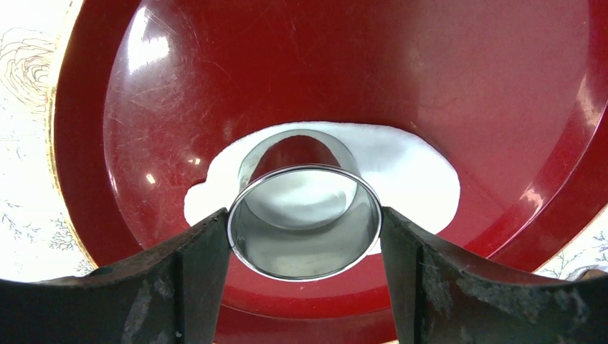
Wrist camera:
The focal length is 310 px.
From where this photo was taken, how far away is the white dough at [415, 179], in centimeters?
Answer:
16.8 cm
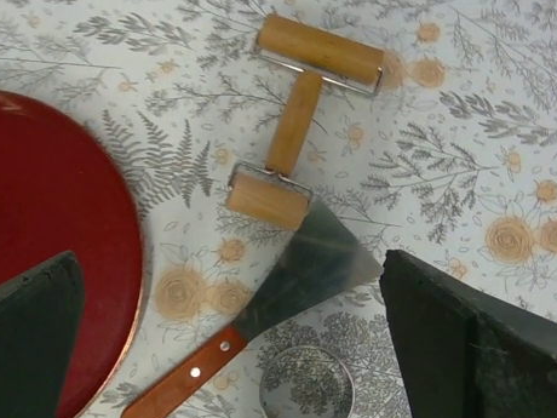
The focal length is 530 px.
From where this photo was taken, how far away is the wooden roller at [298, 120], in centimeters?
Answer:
43.1 cm
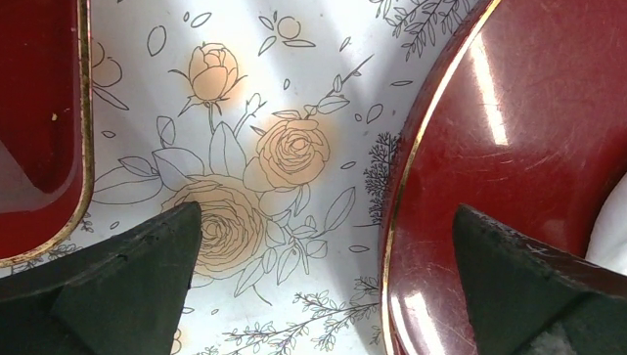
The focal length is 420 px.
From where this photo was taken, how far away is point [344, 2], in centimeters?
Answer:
14.2 cm
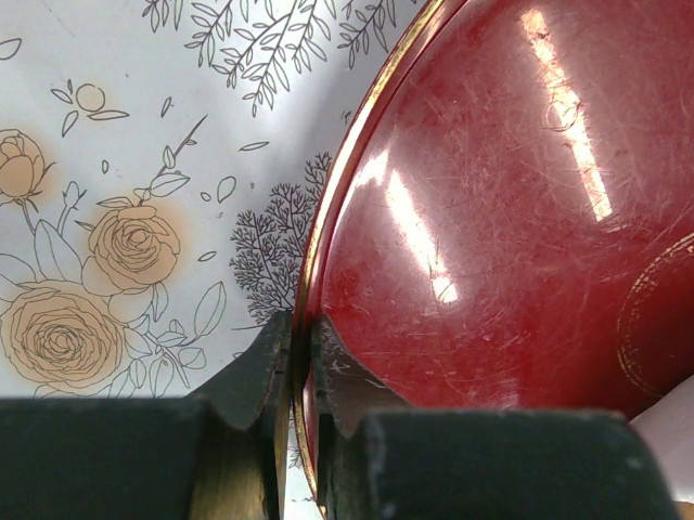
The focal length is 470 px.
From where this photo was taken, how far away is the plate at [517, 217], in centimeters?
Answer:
15.0 cm
